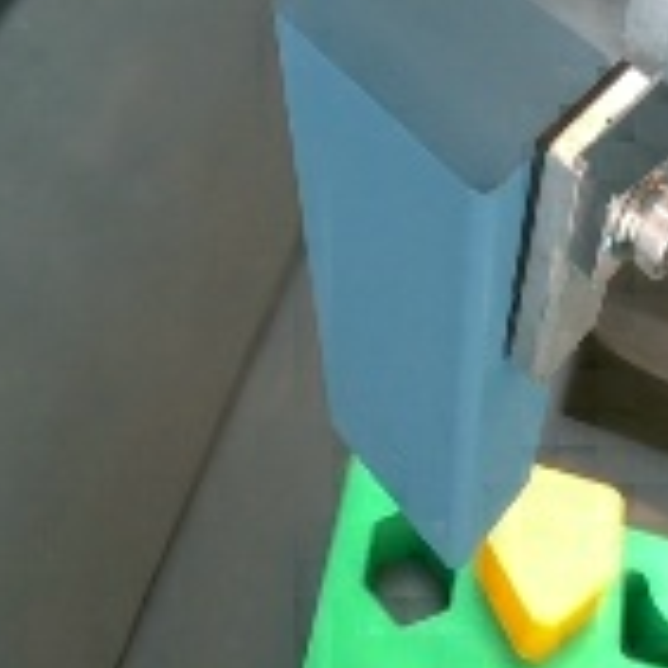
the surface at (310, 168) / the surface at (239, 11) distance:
43 centimeters.
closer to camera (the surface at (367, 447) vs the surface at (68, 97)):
The surface at (367, 447).
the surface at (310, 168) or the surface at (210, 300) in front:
The surface at (310, 168).
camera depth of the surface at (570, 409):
48 centimeters.
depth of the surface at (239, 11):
55 centimeters.
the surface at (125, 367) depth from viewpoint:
45 centimeters.
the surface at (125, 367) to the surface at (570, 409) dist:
28 centimeters.
